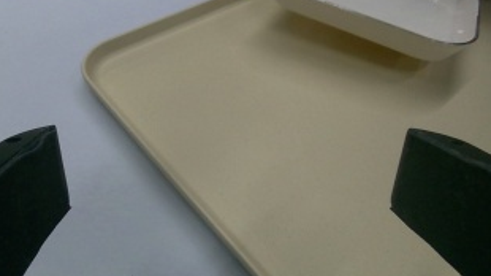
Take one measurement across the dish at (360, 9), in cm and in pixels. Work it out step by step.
Physical span ≈ 16.2 cm
Endpoints: (287, 9), (479, 9)
Span in pixels = 479 - 287 = 192 px
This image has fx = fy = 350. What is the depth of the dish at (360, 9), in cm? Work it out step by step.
Depth = focal length · physical span / span in pixels = 350 · 16.2 / 192 = 29.5 cm
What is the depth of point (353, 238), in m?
0.177
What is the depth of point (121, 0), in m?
0.325
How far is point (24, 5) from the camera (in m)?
0.318
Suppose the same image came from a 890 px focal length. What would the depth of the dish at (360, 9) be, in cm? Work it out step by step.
Depth = focal length · physical span / span in pixels = 890 · 16.2 / 192 = 75.1 cm
